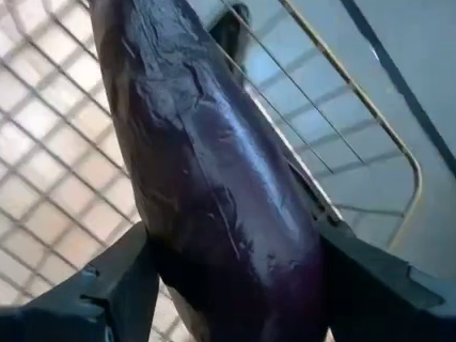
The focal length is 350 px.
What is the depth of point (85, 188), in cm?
26.0
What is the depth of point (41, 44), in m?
0.254
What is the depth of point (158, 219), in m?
0.092
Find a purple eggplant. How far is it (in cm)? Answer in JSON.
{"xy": [225, 215], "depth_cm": 8.3}
